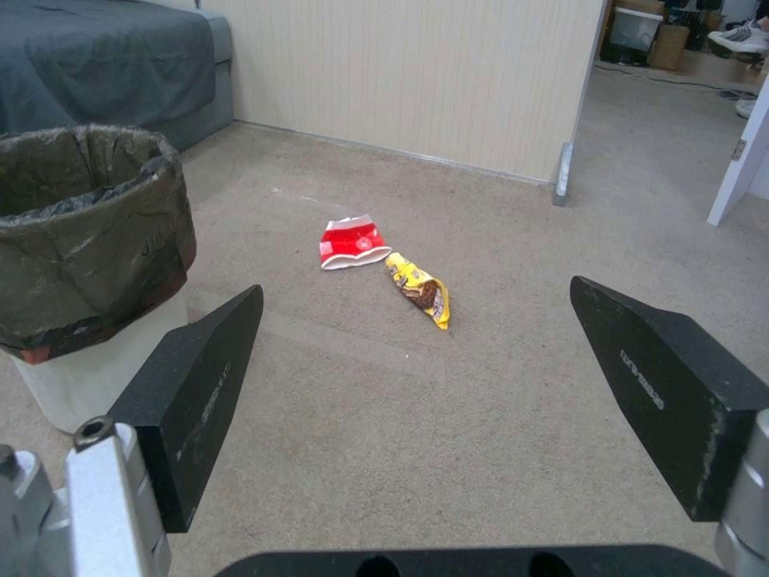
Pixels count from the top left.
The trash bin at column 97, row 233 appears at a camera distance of 0.425 m.
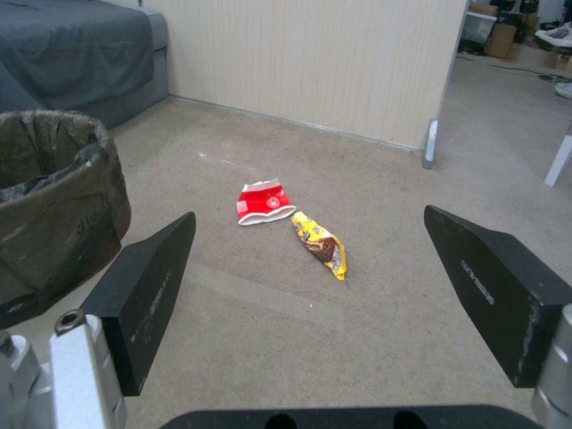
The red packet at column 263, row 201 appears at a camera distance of 0.854 m.
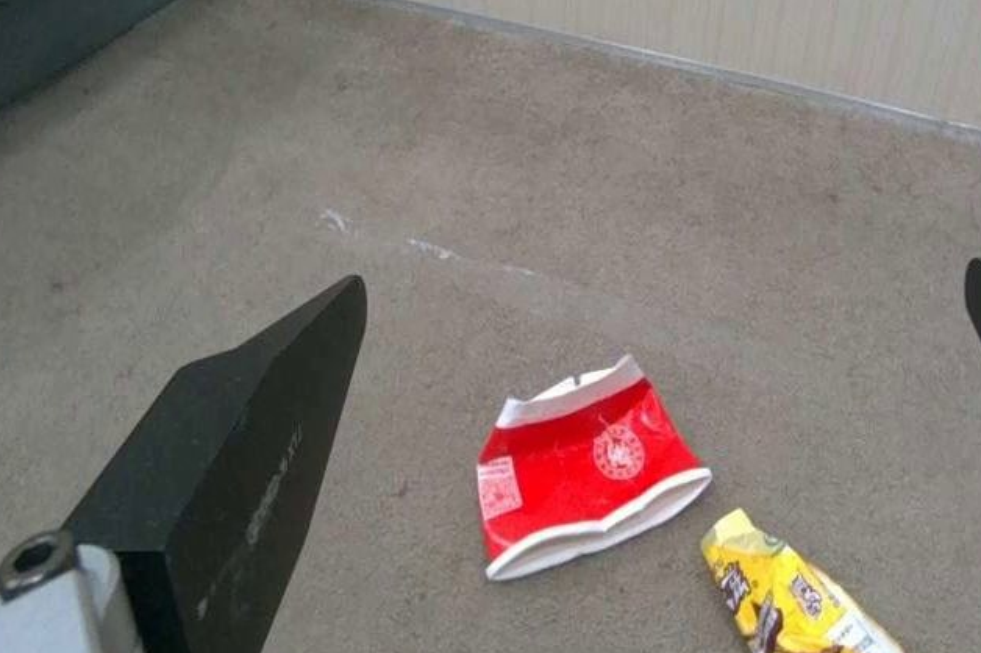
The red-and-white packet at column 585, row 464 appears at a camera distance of 0.560 m.
